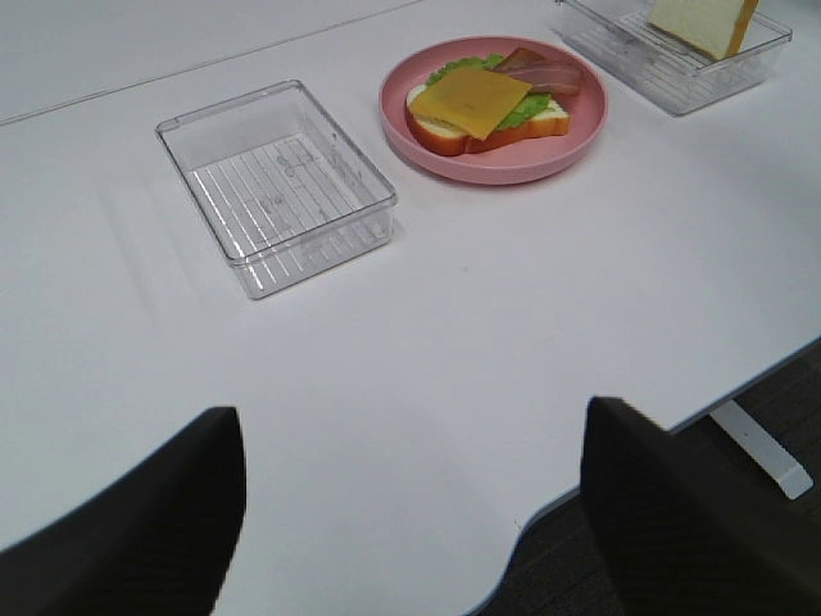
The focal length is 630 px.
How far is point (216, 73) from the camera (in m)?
0.678
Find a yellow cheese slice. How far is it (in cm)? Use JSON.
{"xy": [471, 99], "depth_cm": 57.7}
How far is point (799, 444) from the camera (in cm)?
116.1
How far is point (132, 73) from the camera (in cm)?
68.2
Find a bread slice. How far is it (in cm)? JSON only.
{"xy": [711, 26], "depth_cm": 64.7}
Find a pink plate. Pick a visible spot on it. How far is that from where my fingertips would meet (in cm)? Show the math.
Where the fingertips would meet: pixel (407, 446), depth ≈ 12.1 cm
Pink plate: pixel (531, 159), depth ≈ 56.3 cm
Ahead = object depth − fingertip depth = 56.3 − 12.1 = 44.2 cm
Right of the fingertips ≈ 11.0 cm
Down from the fingertips ≈ -13.9 cm
Distance = √(ahead² + right² + down²) = √(44.2² + 11.0² + (-13.9)²) = 47.6 cm
